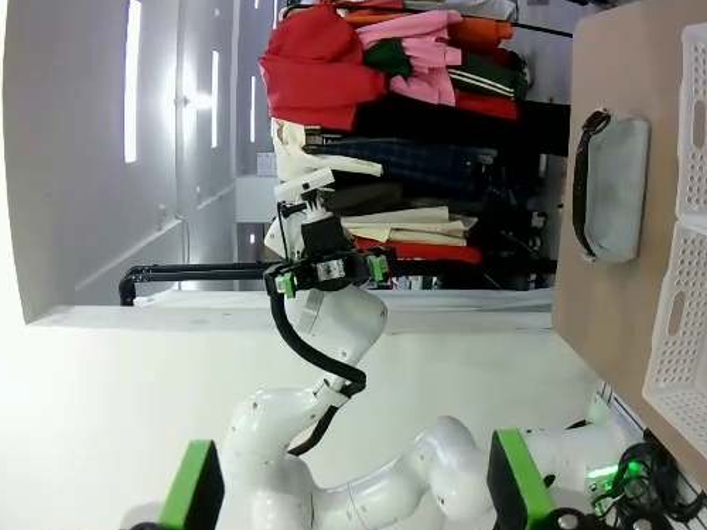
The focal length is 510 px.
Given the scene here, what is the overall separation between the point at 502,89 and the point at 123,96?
233.0 centimetres

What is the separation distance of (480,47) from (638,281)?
137.2cm

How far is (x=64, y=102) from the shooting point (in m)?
2.147

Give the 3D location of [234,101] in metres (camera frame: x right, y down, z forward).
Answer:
(-1.423, -1.980, 5.844)

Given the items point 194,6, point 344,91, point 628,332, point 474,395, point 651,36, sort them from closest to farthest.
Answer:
1. point 651,36
2. point 628,332
3. point 344,91
4. point 474,395
5. point 194,6

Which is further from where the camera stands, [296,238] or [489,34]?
[489,34]

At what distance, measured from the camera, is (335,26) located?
168.4 centimetres

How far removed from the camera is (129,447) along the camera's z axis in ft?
6.115

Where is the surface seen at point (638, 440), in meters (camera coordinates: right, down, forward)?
(0.519, 0.309, 0.792)

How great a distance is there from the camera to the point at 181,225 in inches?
164.51

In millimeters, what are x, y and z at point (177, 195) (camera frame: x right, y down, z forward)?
(-1459, -590, 4078)

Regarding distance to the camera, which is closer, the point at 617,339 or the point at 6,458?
the point at 617,339

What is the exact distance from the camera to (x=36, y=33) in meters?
1.778

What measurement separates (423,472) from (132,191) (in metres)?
2.890

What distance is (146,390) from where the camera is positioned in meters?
1.828

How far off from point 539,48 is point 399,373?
2.229 meters

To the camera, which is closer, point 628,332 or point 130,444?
point 628,332

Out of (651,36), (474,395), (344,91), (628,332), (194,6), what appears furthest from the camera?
(194,6)

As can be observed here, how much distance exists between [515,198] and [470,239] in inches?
42.83

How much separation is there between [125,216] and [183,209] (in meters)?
1.260

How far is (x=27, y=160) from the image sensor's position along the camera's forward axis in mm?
1843

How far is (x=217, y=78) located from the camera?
5104mm

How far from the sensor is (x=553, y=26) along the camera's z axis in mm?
2667
